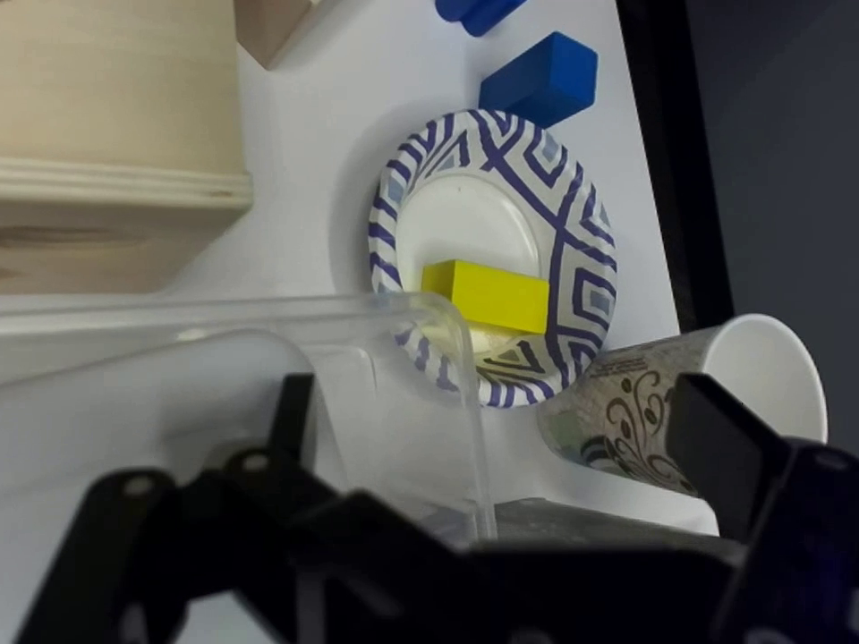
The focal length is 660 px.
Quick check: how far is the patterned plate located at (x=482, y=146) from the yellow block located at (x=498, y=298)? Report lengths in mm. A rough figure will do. 81 mm
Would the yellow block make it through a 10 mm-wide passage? no
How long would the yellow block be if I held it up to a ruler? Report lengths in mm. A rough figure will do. 67 mm
